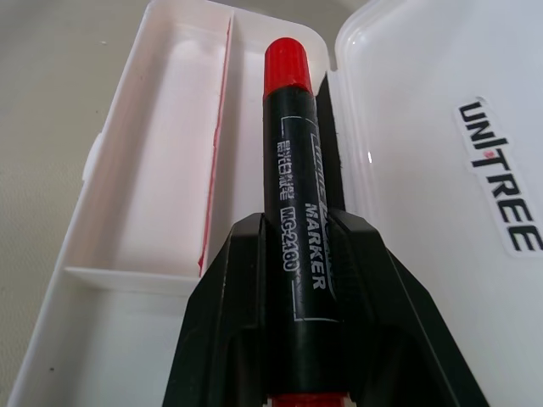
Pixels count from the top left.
1. Of the two, the spot at column 512, row 161 and the tray at column 161, row 170, which is closest to the camera?
A. the spot at column 512, row 161
B. the tray at column 161, row 170
A
2. The spot at column 60, row 269 further away than the spot at column 289, row 253?
A. No
B. Yes
B
3. What's the camera's distance to the spot at column 283, row 227?
A. 4 centimetres
B. 6 centimetres
C. 2 centimetres
D. 8 centimetres
D
